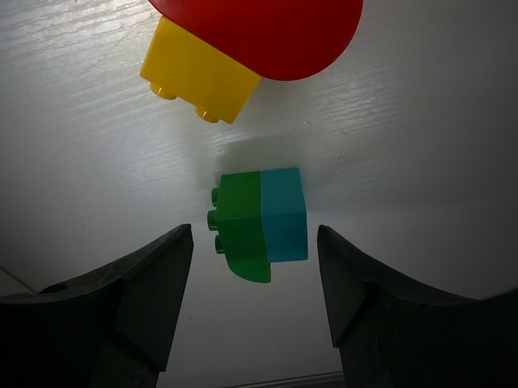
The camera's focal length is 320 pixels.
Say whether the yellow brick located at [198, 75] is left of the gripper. yes
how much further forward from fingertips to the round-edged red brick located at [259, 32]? roughly 0.3 in
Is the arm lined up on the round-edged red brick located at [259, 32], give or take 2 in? no
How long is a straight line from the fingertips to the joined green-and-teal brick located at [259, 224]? roughly 0.7 in
